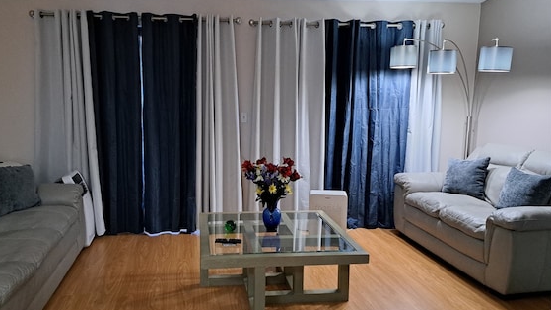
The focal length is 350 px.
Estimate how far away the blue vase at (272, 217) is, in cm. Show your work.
Edges: (269, 205), (269, 232)
True span ≈ 19.5 cm
Span in pixels = 232 − 205 = 27 px
Distance from the camera = focal length × true span / span in pixels = 350 × 19.5 / 27 = 252.8 cm
